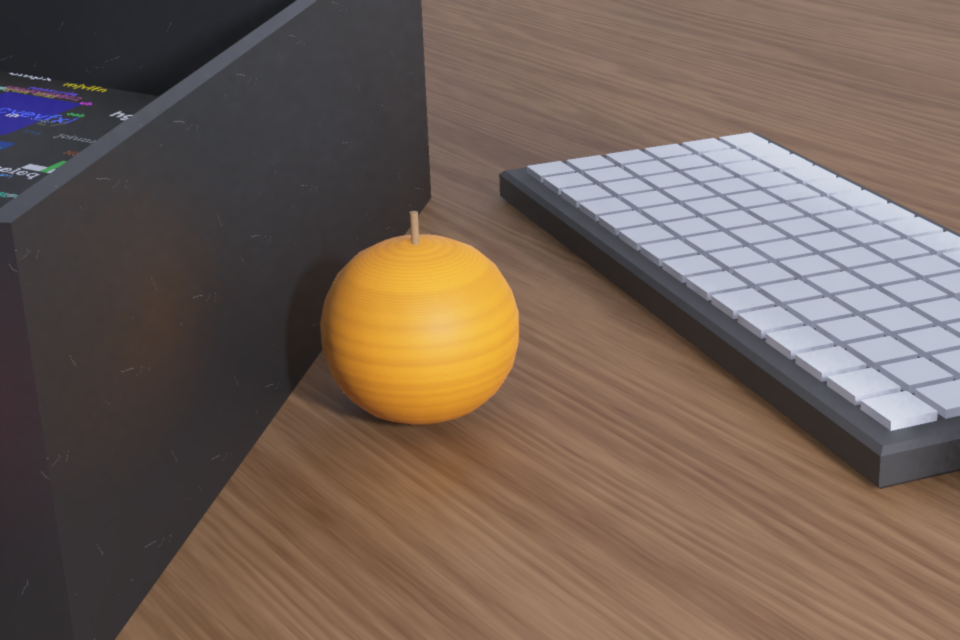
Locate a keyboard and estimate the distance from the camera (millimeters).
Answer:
(780,285), 593 millimeters

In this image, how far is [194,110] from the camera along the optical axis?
18.41 inches

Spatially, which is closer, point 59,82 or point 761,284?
point 761,284

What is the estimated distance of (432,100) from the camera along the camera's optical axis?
0.909m

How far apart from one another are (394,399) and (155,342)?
0.302 feet

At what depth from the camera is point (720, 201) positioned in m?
0.681

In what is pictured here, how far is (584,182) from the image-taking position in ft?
2.332

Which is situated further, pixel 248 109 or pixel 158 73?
pixel 158 73

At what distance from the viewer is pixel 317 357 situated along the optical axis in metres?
0.592

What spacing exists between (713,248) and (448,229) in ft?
0.430

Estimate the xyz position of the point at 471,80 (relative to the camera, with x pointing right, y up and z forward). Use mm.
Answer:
(-5, 135, 946)

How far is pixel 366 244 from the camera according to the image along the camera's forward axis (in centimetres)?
65.0

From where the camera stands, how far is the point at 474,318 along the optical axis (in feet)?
1.674

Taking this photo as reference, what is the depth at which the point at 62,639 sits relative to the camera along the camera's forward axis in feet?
1.332

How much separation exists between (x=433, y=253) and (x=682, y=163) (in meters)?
0.240

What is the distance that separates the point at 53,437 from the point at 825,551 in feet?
0.681

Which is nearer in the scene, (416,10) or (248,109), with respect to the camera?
(248,109)

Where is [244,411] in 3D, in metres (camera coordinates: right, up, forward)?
(-0.073, -0.028, 0.519)
